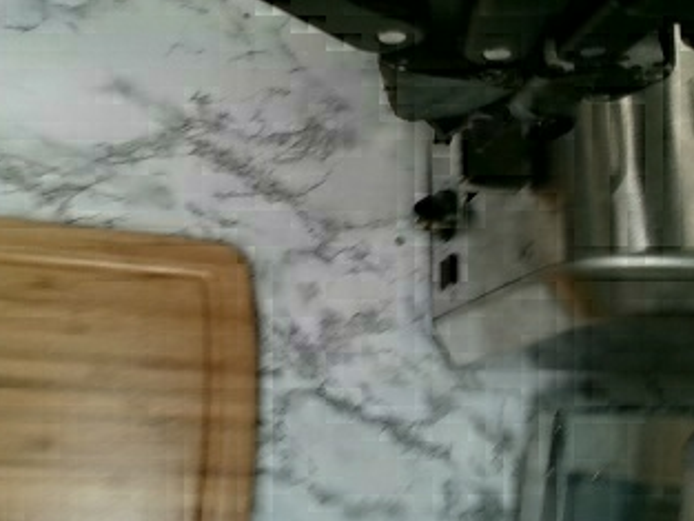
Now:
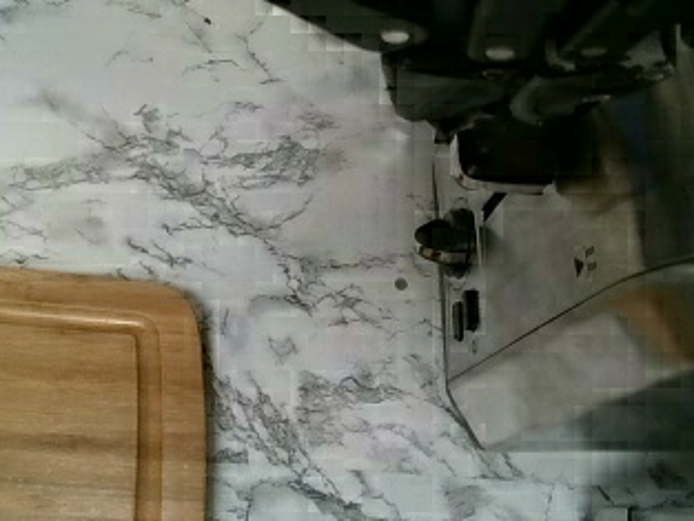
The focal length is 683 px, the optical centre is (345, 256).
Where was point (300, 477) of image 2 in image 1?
[322, 387]
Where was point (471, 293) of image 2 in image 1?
[452, 257]
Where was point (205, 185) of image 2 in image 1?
[247, 160]
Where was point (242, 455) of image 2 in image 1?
[280, 370]
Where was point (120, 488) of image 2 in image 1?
[193, 396]
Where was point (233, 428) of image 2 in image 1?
[273, 351]
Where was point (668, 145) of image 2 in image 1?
[584, 178]
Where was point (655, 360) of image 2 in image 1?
[568, 316]
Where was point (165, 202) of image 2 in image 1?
[216, 174]
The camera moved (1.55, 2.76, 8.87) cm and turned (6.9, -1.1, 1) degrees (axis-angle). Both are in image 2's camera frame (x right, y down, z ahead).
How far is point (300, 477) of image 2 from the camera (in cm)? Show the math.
Match in image 1: (322, 387)
Lens distortion: small
Without the rotation = (322, 387) rotated by (-6.9, 1.1, -1) degrees = (338, 475)
Shift in x = 338 - 300 = 38 px
Pixels from centre = 338 - 345 = -7 px
Depth = (focal length · move right - pixels from centre · move ahead) / shift = (683 · 1.55 - (-7) · 8.87) / 38 = (1058.65 - (-62.09)) / 38 = 1120.74 / 38 = 29.5 cm
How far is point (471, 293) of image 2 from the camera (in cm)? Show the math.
Match in image 1: (452, 257)
Lens distortion: small
Without the rotation = (452, 257) rotated by (-6.9, 1.1, -1) degrees = (467, 338)
Shift in y = 338 - 293 = 45 px
Pixels from centre = 338 - 256 = 82 px
Depth = (focal length · move down - pixels from centre · move ahead) / shift = (683 · 2.76 - 82 · 8.87) / 45 = (1885.08 - 727.34) / 45 = 1157.74 / 45 = 25.7 cm
